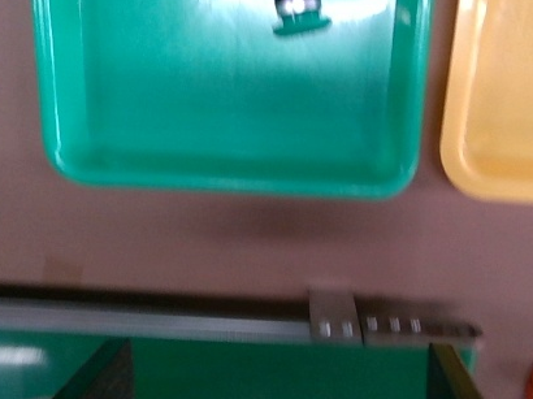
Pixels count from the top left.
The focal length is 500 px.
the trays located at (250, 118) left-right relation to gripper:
Left
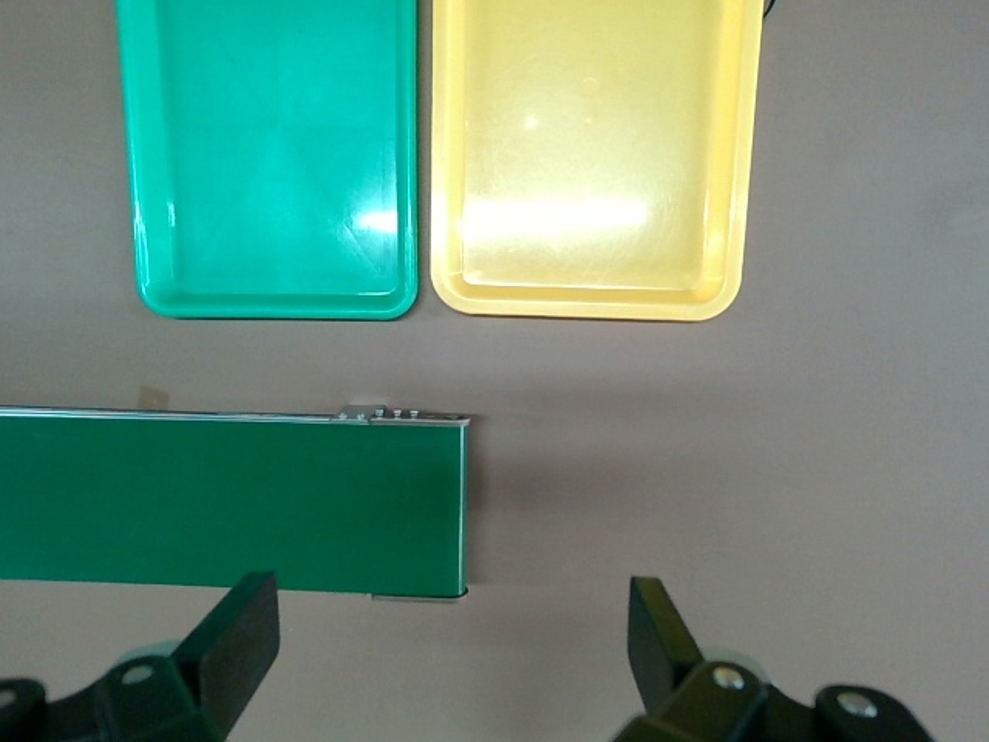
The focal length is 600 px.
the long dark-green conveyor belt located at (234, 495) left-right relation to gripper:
Left
